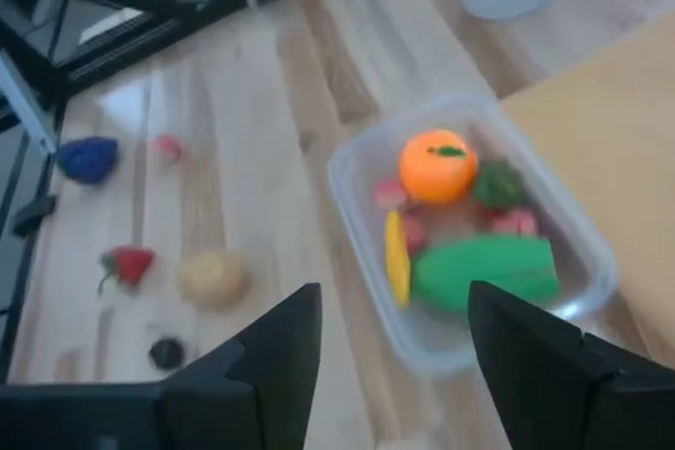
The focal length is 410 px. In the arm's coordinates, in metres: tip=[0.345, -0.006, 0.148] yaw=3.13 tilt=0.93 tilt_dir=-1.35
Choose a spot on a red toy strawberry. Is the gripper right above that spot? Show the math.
Red toy strawberry: pixel (126, 260)
Spot straight below the gripper: (447, 376)
Offset right in the picture ≈ -0.269 m
Offset up in the picture ≈ 0.117 m
Picture right, in the arm's axes = (cos(yaw), sin(yaw)) = (cos(3.13), sin(3.13)) = (-1.000, 0.012)
Picture up, in the arm's axes = (-sin(yaw), cos(yaw)) = (-0.012, -1.000)
Move = offset right × picture right + offset up × picture up = -0.269 × (-1.000, 0.012) + 0.117 × (-0.012, -1.000) = (0.268, -0.120) m
New position = tip + move = (0.345, -0.006) + (0.268, -0.120) = (0.613, -0.126) m
Distance to move = √(0.268² + (-0.120)²) = 0.294 m
Lined up (within 0.02 m)? 0.294 ≥ 0.02, so no
